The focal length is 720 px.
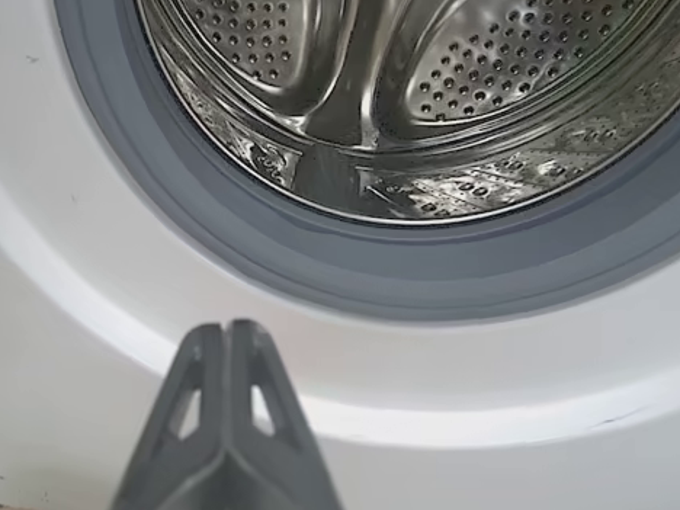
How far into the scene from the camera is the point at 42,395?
438 mm

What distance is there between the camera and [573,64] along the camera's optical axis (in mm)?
730

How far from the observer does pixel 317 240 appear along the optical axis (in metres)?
0.420

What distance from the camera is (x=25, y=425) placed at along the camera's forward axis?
45.5 centimetres

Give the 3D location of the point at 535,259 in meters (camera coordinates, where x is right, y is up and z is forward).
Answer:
(0.100, -0.003, 0.391)

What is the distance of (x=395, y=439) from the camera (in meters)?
0.435

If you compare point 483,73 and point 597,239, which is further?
point 483,73

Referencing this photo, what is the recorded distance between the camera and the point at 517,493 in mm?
452

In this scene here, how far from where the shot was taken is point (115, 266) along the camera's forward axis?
400 millimetres

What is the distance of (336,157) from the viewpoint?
2.450 feet

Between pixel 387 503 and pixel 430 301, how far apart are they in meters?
0.155

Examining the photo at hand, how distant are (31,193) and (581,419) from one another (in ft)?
1.089

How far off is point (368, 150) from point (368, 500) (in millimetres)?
410

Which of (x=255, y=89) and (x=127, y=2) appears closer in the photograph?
(x=127, y=2)

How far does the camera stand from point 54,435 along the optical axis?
460mm

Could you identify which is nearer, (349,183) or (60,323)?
(60,323)

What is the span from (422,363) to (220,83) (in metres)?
0.431

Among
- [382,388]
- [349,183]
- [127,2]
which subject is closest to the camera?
[127,2]

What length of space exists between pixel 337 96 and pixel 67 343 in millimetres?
431

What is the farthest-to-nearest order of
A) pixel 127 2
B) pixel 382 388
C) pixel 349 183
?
pixel 349 183, pixel 382 388, pixel 127 2

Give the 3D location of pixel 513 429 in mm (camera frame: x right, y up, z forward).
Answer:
(100, -102, 430)

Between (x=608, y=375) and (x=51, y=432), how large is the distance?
348 mm

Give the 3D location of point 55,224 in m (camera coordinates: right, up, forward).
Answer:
(-0.159, 0.018, 0.386)
